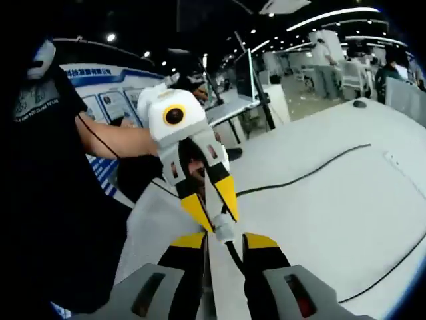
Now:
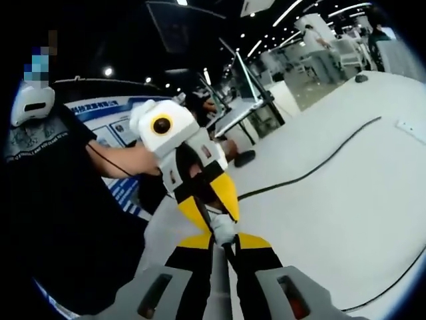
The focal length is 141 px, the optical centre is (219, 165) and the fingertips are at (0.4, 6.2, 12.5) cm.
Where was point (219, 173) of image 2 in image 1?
[224, 176]
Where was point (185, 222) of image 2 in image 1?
[168, 212]
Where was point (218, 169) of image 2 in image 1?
[224, 171]
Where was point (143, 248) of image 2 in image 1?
[125, 237]
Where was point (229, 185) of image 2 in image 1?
[232, 188]
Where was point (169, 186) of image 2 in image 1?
[170, 179]
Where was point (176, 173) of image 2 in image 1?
[178, 166]
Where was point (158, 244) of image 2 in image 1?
[141, 233]
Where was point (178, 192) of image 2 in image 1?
[180, 187]
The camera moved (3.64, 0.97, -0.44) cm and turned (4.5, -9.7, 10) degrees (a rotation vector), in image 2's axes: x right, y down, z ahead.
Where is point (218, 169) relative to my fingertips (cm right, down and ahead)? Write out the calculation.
In image 1: (224, 171)
Lens distortion: small
Corrected for the turn = (224, 171) rotated by (-4.5, 9.7, -10) degrees = (250, 179)
Disparity in x = 250 − 218 = 32 px
Pixels from centre = 250 − 219 = 31 px
Depth = (focal length × move right − pixels from centre × move ahead) ÷ disparity = (141 × 3.64 − 31 × (-0.44)) ÷ 32 = (513.24 − (-13.64)) ÷ 32 = 526.88 ÷ 32 = 16.5 cm
Right of the camera = (x − centre x) × depth ÷ focal length = (218 − 219) × 16.5 ÷ 141 = -0.1 cm
Down from the camera = (y − centre y) × depth ÷ focal length = (169 − 165) × 16.5 ÷ 141 = 0.5 cm
Offset = (right, down, depth) − fingertips = (-0.1, 0.5, 16.5) − (0.4, 6.2, 12.5) = (-0.5, -5.7, 4.0) cm
Between the fingers? no
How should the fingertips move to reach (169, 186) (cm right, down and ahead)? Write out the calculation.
In image 1: (170, 179)
Lens distortion: small
Corrected for the turn = (170, 179) rotated by (-4.5, 9.7, -10) degrees = (199, 196)
Disparity in x = 199 − 169 = 30 px
Pixels from centre = 199 − 219 = -20 px
Depth = (focal length × move right − pixels from centre × move ahead) ÷ disparity = (141 × 3.64 − (-20) × (-0.44)) ÷ 30 = (513.24 − 8.8) ÷ 30 = 504.44 ÷ 30 = 16.8 cm
Right of the camera ≈ -6.3 cm
Down from the camera ≈ 2.5 cm
Offset = (right, down, depth) − fingertips = (-6.3, 2.5, 16.8) − (0.4, 6.2, 12.5) = (-6.7, -3.7, 4.3) cm
Between the fingers? no
